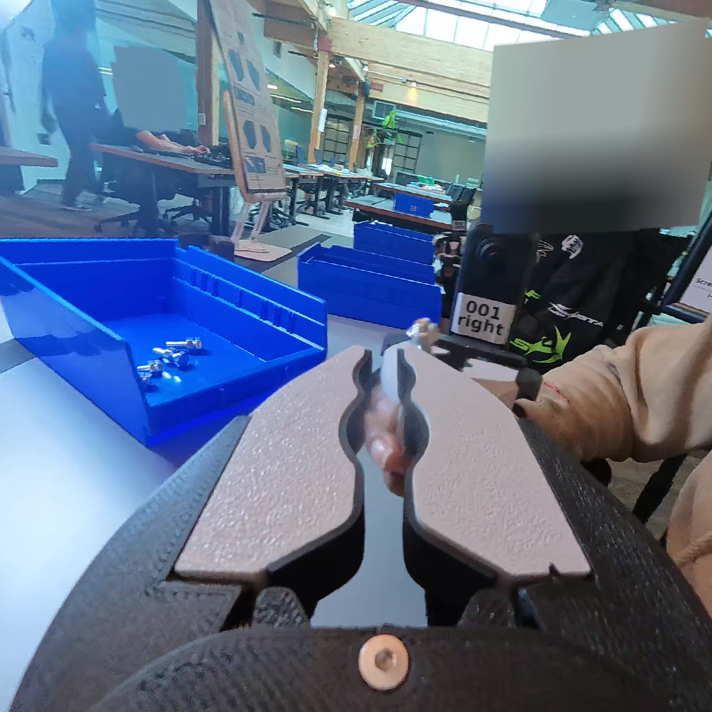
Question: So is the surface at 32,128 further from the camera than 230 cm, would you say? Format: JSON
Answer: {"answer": true}

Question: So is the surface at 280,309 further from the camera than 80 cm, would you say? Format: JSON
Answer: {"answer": false}

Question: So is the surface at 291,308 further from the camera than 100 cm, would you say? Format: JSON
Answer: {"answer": false}

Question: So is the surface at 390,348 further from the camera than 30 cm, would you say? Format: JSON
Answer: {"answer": false}

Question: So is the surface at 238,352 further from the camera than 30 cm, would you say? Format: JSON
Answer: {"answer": true}

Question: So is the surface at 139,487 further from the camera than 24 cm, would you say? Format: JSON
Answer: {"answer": true}

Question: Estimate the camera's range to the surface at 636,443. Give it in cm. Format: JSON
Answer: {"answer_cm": 38.8}

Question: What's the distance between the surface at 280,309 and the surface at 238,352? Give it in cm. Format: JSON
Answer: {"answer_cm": 8.9}

